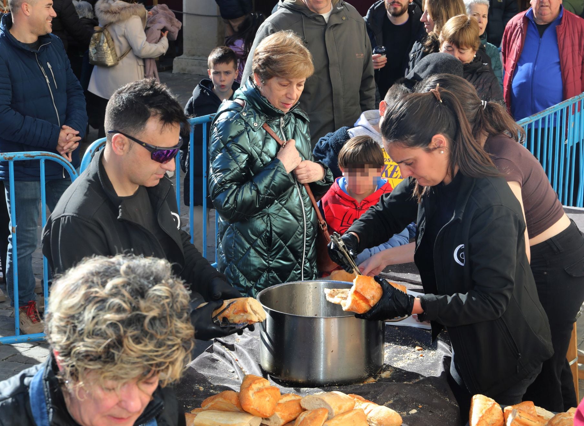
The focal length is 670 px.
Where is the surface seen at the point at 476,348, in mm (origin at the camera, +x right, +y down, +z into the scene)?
(717, 527, 2593)

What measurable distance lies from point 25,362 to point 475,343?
10.3 ft

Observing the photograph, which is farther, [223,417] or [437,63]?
[437,63]

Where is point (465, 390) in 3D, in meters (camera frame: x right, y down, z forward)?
(0.69, 0.71, 2.65)

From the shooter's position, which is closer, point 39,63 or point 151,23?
point 39,63

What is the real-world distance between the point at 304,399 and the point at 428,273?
36.0 inches

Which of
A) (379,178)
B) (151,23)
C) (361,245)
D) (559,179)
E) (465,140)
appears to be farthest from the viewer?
(151,23)

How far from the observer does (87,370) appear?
4.76 feet

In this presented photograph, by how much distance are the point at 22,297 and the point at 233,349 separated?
2646 millimetres

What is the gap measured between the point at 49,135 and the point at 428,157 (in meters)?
3.07

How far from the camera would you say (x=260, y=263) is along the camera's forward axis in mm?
3498

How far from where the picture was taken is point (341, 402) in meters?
2.21

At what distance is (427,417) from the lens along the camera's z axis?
2.32 m

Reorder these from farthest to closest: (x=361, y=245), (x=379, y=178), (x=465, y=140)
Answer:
1. (x=379, y=178)
2. (x=361, y=245)
3. (x=465, y=140)

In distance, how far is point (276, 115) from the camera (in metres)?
3.41

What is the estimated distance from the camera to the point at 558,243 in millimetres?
2999

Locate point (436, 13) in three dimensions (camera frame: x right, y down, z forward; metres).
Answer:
(1.23, -1.70, 5.70)

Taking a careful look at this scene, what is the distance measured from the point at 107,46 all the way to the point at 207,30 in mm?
5902

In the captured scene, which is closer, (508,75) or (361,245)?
(361,245)

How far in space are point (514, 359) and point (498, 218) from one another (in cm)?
57

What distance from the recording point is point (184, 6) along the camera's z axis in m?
13.8

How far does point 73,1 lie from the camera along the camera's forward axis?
31.7 feet

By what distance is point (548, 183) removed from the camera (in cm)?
297
